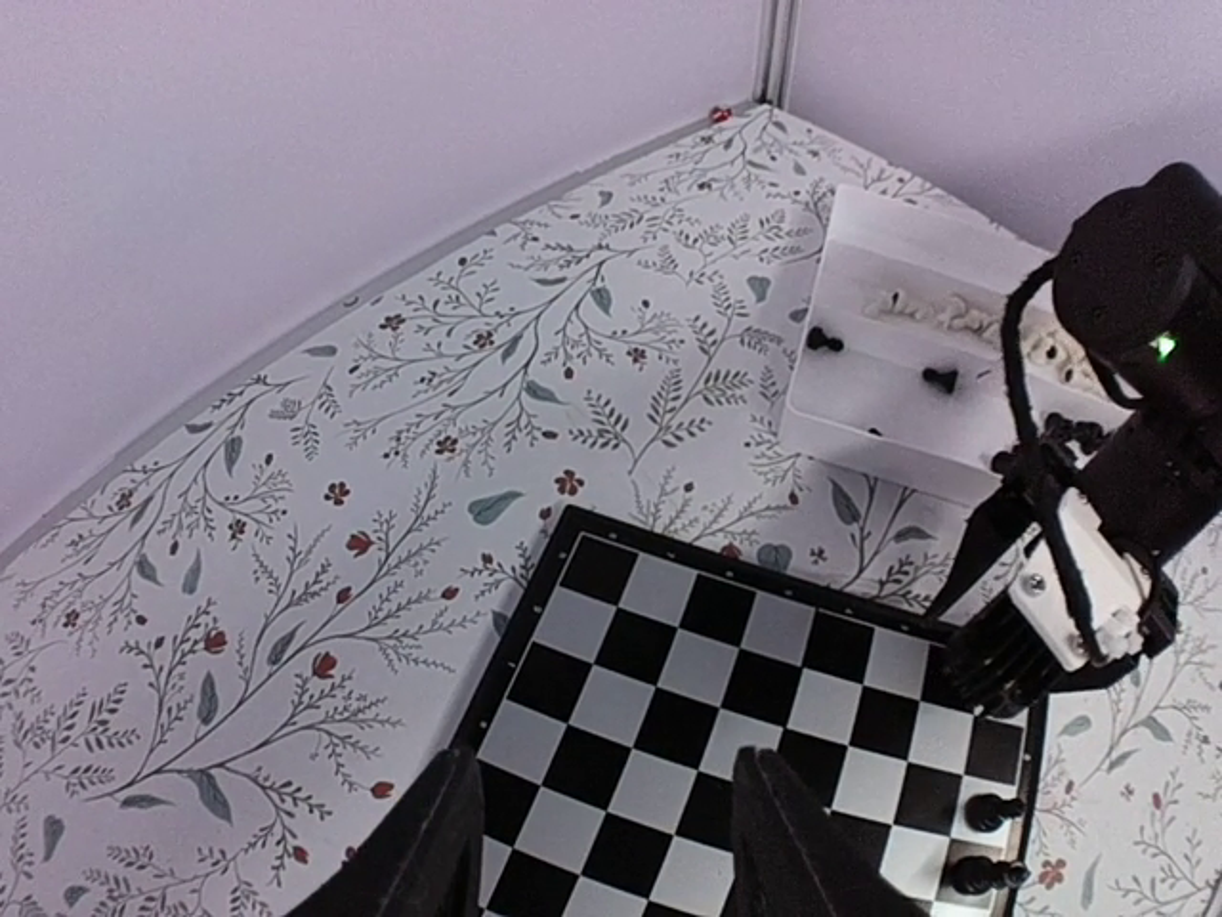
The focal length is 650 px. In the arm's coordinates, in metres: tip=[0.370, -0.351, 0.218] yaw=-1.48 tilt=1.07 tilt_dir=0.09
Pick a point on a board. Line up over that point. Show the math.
Board: at (655, 654)
Spot straight below the gripper: (612, 831)
Error right in the image ≈ 0.022 m
Error up in the image ≈ 0.083 m
Image right, in the arm's axes = (cos(yaw), sin(yaw)) = (cos(-1.48), sin(-1.48)) = (0.091, -0.996)
Image up, in the arm's axes = (-sin(yaw), cos(yaw)) = (0.996, 0.091)
Move = error right × image right + error up × image up = 0.022 × (0.091, -0.996) + 0.083 × (0.996, 0.091) = (0.085, -0.014) m
New position = tip + move = (0.370, -0.351) + (0.085, -0.014) = (0.455, -0.365) m
Distance to move = √(0.085² + (-0.014)²) = 0.086 m
Lined up already (within 0.02 m)? 0.086 ≥ 0.02, so no
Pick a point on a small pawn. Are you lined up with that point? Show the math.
Small pawn: at (986, 810)
Spot straight below the gripper: (612, 831)
Error right in the image ≈ 0.178 m
Error up in the image ≈ -0.011 m (measured parallel to the ground, though from here the point appears above the landing spot)
Image right, in the arm's axes = (cos(yaw), sin(yaw)) = (cos(-1.48), sin(-1.48)) = (0.091, -0.996)
Image up, in the arm's axes = (-sin(yaw), cos(yaw)) = (0.996, 0.091)
Move = error right × image right + error up × image up = 0.178 × (0.091, -0.996) + (-0.011) × (0.996, 0.091) = (0.005, -0.178) m
New position = tip + move = (0.370, -0.351) + (0.005, -0.178) = (0.375, -0.529) m
Distance to move = √(0.005² + (-0.178)²) = 0.178 m
Lined up (within 0.02 m)? 0.178 ≥ 0.02, so no
